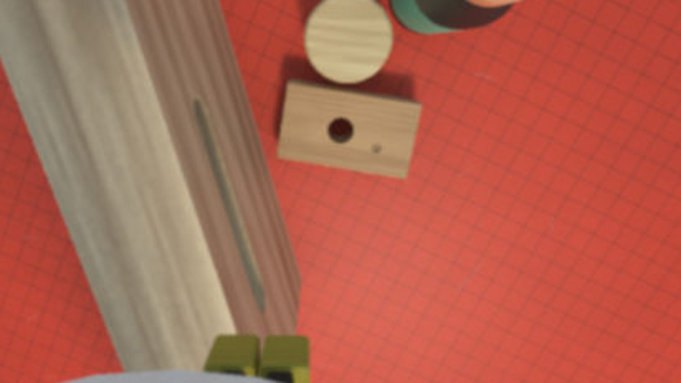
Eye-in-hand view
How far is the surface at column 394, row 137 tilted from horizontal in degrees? 0
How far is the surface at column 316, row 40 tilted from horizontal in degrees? 1
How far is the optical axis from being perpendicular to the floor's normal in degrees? 74
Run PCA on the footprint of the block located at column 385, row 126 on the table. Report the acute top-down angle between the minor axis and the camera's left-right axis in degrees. 75
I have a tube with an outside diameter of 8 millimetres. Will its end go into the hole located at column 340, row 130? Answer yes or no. Yes.
